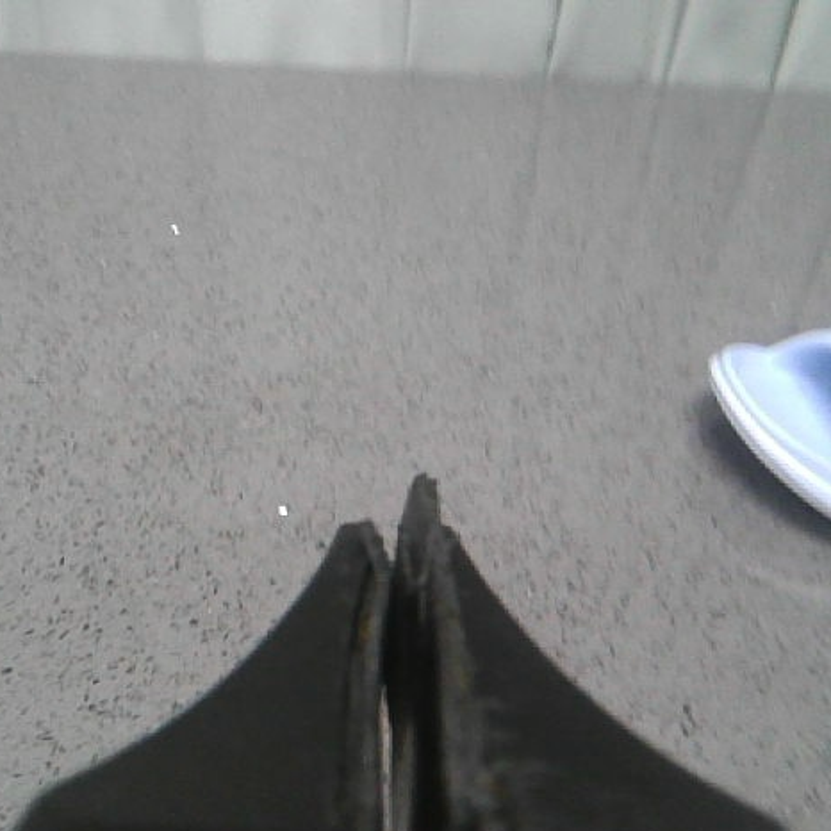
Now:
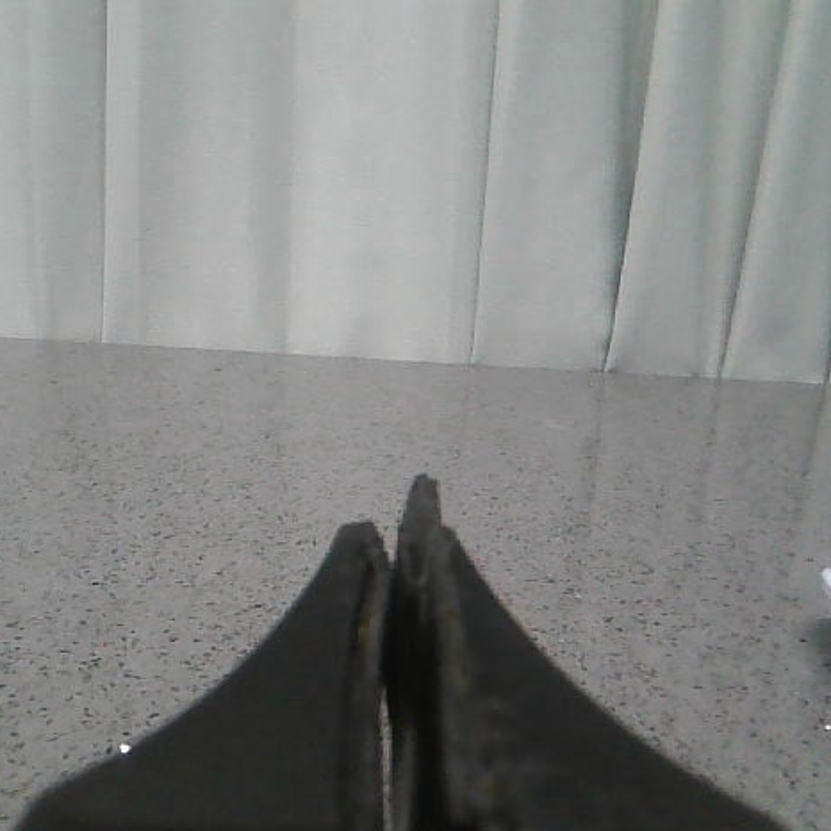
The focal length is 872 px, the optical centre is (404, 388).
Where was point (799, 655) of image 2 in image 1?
[680, 432]
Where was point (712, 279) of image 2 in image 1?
out of view
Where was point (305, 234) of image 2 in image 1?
out of view
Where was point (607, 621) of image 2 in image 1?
[514, 404]
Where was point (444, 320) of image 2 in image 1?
[376, 20]
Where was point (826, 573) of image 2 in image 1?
[714, 362]
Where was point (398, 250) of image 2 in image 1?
out of view
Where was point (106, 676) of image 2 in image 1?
[53, 489]
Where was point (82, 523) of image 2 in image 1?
[8, 309]
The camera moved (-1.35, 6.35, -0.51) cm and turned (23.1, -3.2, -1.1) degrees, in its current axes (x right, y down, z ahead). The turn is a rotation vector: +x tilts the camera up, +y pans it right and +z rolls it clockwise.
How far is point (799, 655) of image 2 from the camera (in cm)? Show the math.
Match in image 1: (680, 432)
Lens distortion: small
With the camera's turn undone = (680, 432) rotated by (-23.1, 3.2, 1.1) degrees = (766, 825)
Shift in y = 825 − 655 = 170 px
Pixels from centre = 825 − 388 = 437 px
Depth = (focal length × move down − pixels from centre × move ahead) ÷ shift = (872 × 6.35 − 437 × (-0.51)) ÷ 170 = (5537.2 − (-222.87)) ÷ 170 = 5760.07 ÷ 170 = 33.9 cm
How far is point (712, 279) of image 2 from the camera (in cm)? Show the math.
Match in image 1: out of view, so can't triangulate
Depth by eye ≈ 74.8 cm
